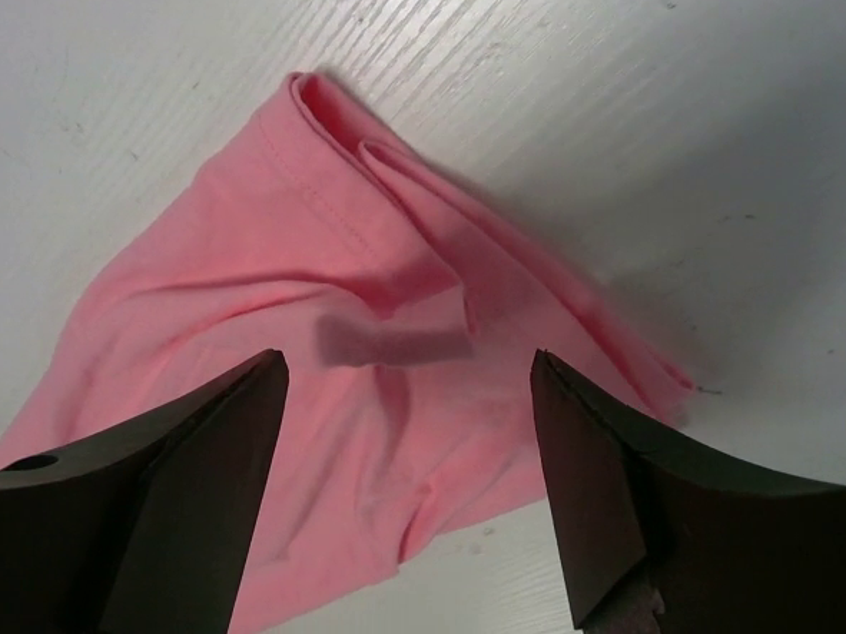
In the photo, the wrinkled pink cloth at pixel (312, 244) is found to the left of the gripper.
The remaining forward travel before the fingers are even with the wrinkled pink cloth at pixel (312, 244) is 5.1 cm.
